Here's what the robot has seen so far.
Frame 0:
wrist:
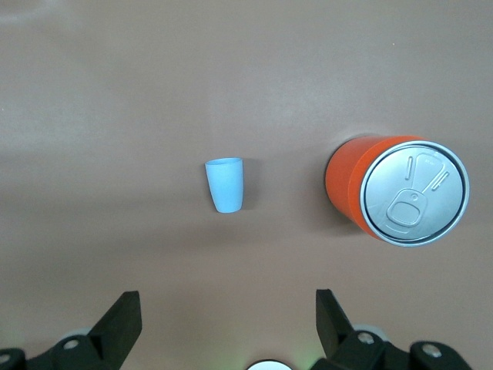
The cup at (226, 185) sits forty-four centimetres from the gripper's fingertips.
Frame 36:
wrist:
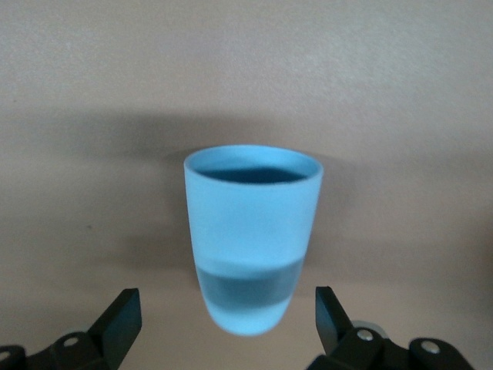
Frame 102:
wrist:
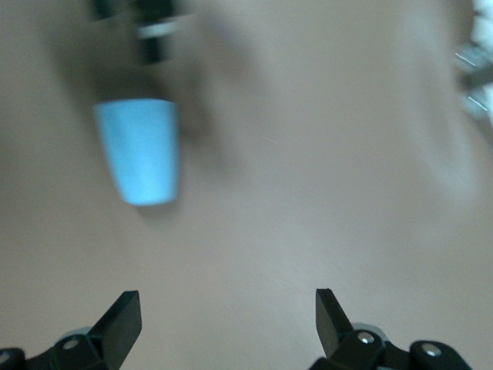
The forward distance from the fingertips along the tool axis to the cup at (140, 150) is sixteen centimetres.
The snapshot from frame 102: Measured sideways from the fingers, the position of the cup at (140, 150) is ten centimetres left.
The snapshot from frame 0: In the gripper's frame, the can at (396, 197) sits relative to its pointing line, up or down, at one centimetre up.
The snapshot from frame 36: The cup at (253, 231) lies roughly four centimetres from the fingertips.
